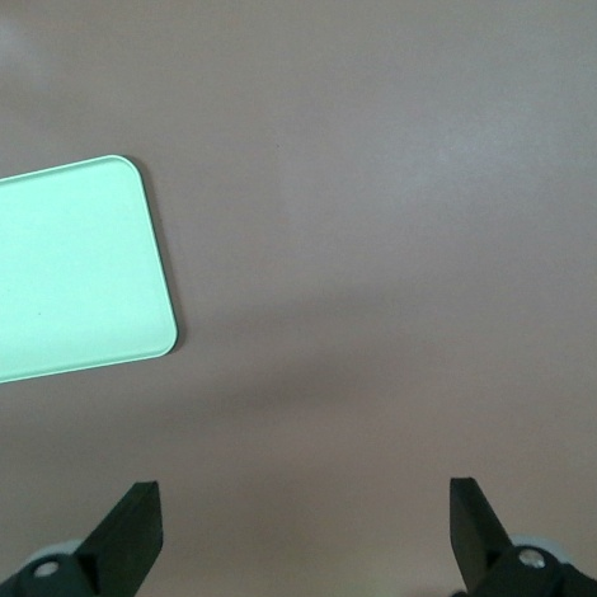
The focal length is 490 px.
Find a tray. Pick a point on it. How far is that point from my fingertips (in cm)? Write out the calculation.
Where the fingertips would meet: at (306, 485), depth ~ 16.4 cm
Tray: at (48, 285), depth ~ 65.8 cm
Forward = object depth - fingertip depth = 65.8 - 16.4 = 49.4 cm
Right of the fingertips ~ -38.0 cm
Down from the fingertips ~ -8.9 cm
Total distance = sqrt(forward**2 + right**2 + down**2) = sqrt(49.4**2 + (-38.0)**2 + (-8.9)**2) = 63.0 cm
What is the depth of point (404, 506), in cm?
67.3
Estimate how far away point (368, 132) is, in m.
0.592
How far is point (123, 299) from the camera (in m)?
0.652
